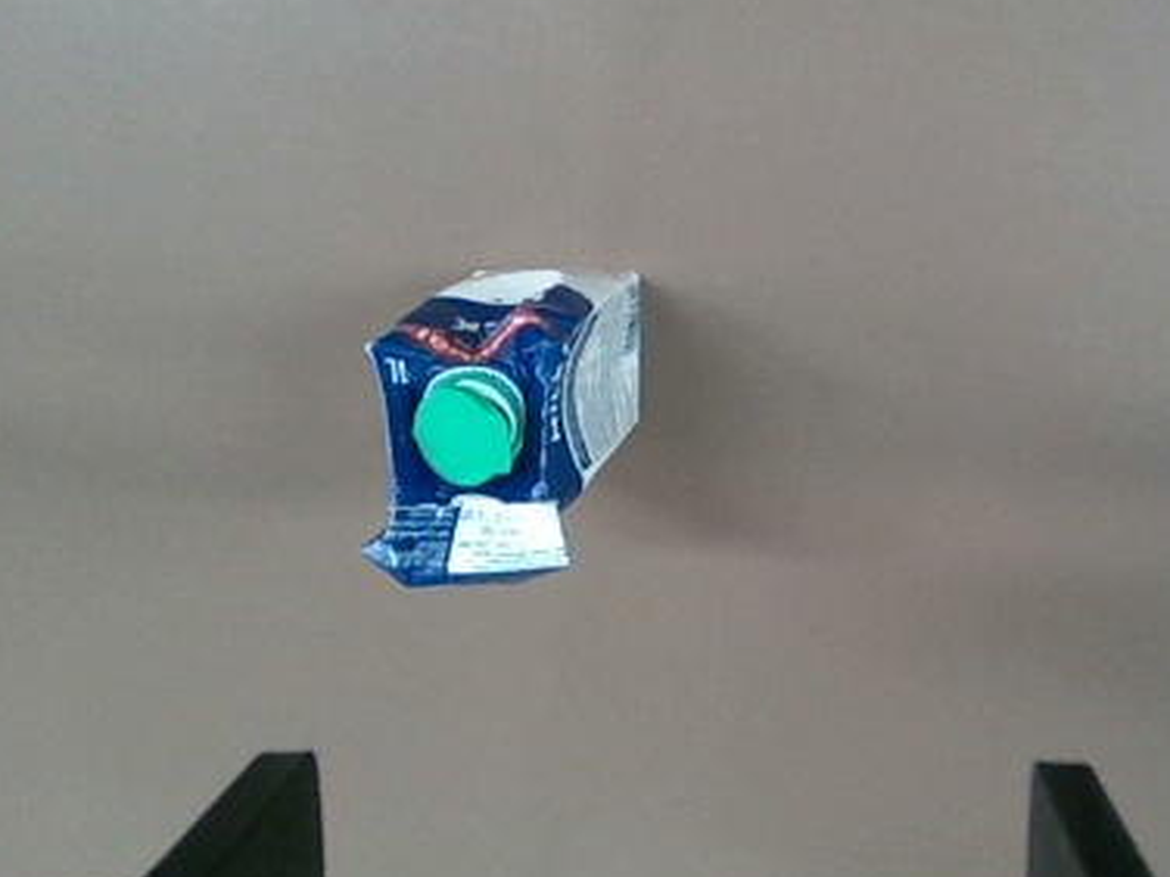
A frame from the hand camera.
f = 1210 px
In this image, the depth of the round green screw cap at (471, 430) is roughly 13.8 inches.
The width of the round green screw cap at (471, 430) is 1.3 inches.
